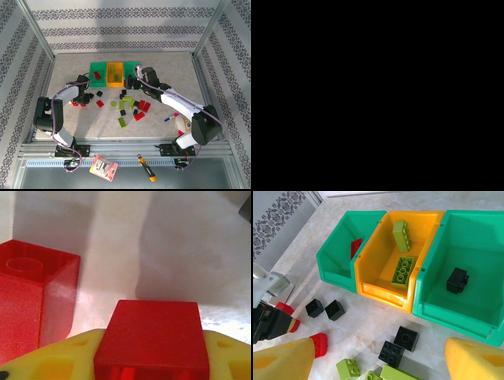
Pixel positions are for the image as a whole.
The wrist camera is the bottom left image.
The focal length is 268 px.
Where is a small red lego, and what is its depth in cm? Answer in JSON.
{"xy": [153, 323], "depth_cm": 8.8}
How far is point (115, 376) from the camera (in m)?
0.071
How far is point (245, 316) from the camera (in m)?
0.111
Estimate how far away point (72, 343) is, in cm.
8.0
